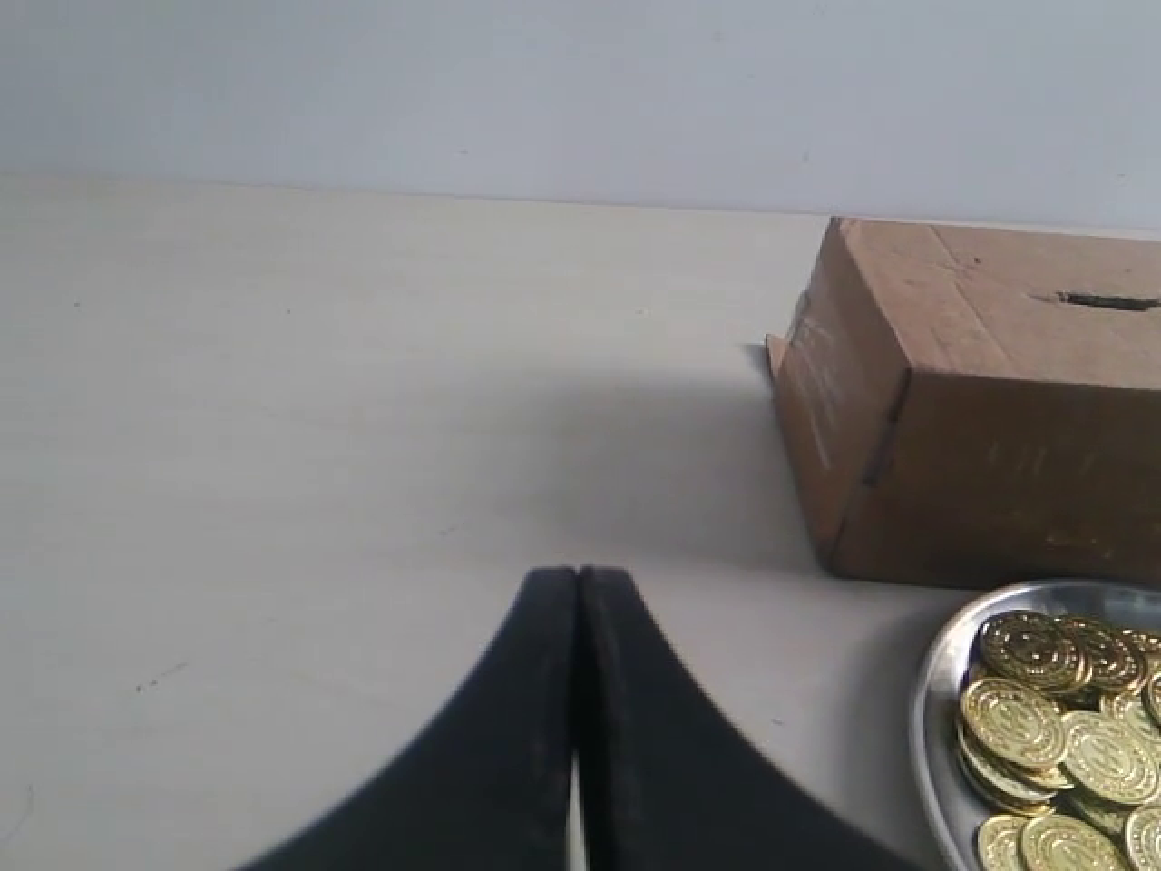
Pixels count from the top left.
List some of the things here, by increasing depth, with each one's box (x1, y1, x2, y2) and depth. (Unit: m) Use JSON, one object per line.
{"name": "round metal tray", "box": [909, 579, 1161, 871], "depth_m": 0.285}
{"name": "gold coin", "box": [1067, 789, 1130, 838], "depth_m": 0.287}
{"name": "gold coin", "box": [954, 749, 1054, 817], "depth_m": 0.293}
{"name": "gold coin", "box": [960, 726, 1056, 804], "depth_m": 0.293}
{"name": "gold coin", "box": [1001, 762, 1076, 791], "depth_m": 0.296}
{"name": "gold coin", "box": [1063, 711, 1161, 806], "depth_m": 0.302}
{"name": "gold coin", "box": [960, 679, 1067, 769], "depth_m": 0.307}
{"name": "brown cardboard box", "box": [776, 220, 1161, 586], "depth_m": 0.319}
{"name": "gold coin", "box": [1101, 693, 1161, 757], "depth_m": 0.322}
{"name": "gold coin", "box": [1141, 671, 1161, 722], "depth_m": 0.324}
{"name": "gold coin", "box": [1056, 615, 1148, 693], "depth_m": 0.333}
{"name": "gold coin", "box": [978, 610, 1085, 693], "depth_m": 0.336}
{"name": "gold coin", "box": [1121, 628, 1161, 666], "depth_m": 0.350}

